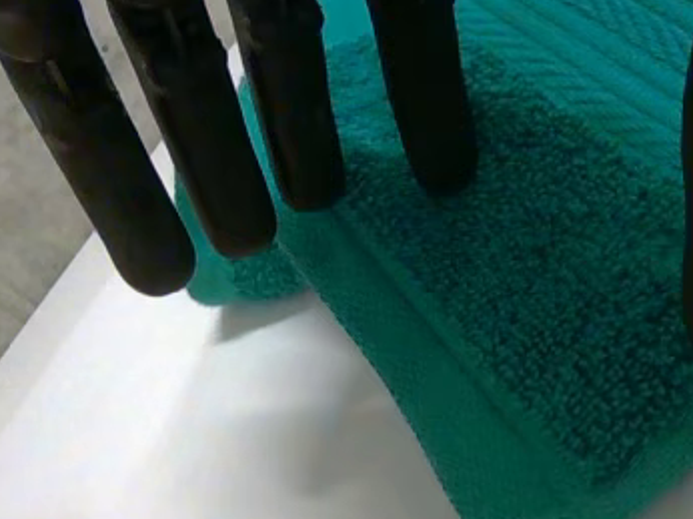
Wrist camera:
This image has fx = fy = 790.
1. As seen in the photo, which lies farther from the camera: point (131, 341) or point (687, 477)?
Point (131, 341)
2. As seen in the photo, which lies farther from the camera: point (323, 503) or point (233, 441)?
Point (233, 441)
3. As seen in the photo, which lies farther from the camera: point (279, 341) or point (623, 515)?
Point (279, 341)
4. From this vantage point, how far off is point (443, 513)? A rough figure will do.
0.13 m
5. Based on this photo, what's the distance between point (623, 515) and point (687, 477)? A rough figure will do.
0.01 m
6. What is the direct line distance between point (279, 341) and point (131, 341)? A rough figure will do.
0.12 m
